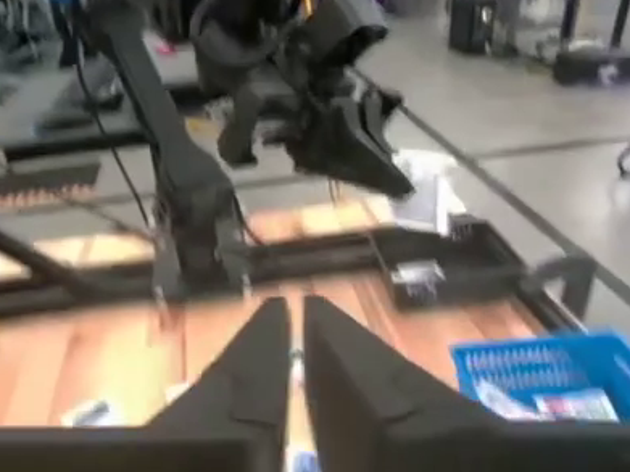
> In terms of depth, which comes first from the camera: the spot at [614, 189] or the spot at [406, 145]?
The spot at [614, 189]
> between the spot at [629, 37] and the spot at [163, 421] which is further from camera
The spot at [629, 37]
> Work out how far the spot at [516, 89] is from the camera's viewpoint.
400 cm
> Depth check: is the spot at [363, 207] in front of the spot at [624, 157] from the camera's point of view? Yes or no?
Yes
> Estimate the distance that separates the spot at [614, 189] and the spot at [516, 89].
158 cm
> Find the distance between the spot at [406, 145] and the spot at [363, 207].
248 cm
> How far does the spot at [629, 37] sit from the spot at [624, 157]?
221 cm
